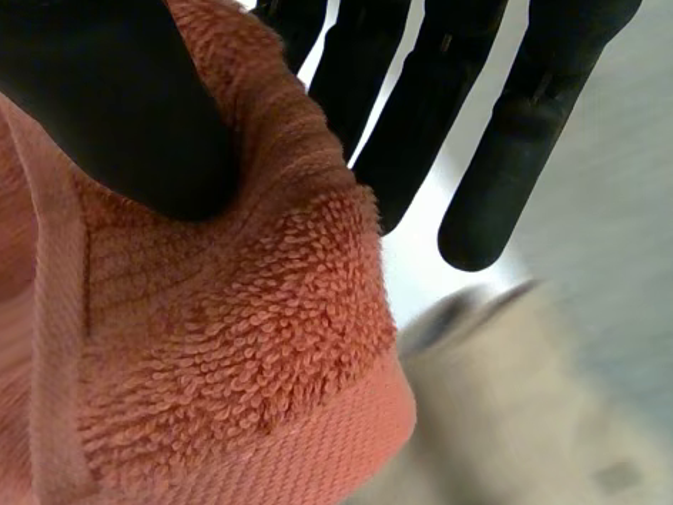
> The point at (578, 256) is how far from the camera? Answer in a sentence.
Its depth is about 24.7in.
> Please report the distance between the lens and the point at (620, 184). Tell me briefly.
About 22.9in.
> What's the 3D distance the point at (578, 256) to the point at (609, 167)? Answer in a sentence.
I'd say 4.0in.
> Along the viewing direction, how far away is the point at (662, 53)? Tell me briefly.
20.7in from the camera.
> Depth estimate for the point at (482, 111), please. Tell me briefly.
Roughly 24.1in.
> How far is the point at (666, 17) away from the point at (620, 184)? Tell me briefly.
6.1in
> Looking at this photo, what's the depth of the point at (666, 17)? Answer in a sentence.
I'd estimate 20.2in.
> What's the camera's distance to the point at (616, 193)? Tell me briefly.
23.1in or so.
